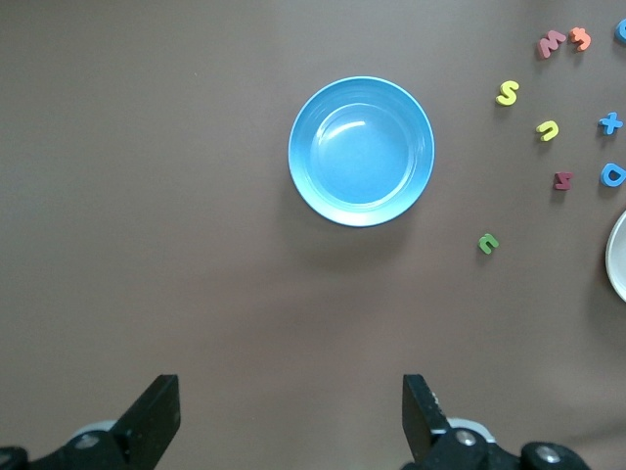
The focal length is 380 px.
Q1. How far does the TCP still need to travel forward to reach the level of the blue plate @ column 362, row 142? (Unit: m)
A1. 0.374 meters

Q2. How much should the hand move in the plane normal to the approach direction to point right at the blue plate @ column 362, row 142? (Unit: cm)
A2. right 7.4 centimeters / up 16.3 centimeters

